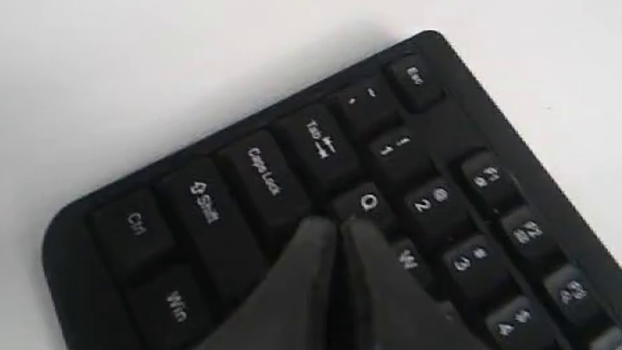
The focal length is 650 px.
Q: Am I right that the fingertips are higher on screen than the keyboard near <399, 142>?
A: no
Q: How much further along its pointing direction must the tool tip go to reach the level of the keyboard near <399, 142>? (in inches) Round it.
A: 3
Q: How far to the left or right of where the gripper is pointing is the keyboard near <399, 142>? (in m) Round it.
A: right: 0.02
